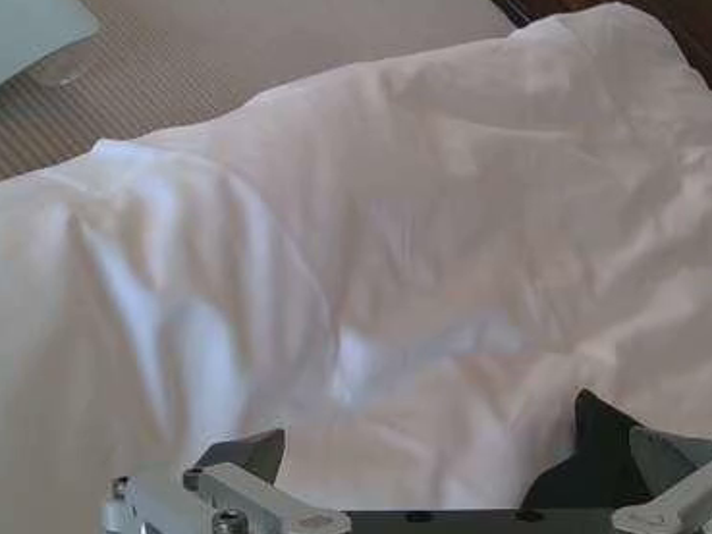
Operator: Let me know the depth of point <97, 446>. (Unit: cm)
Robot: Approx. 28 cm.
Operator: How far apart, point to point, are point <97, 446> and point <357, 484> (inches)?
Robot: Approx. 5 in.
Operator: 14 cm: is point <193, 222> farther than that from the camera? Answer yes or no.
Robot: Yes.
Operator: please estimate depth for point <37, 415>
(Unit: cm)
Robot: Approx. 26 cm.
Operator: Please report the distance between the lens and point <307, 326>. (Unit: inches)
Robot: Approx. 15 in.
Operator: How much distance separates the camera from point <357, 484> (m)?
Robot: Approx. 0.36 m.
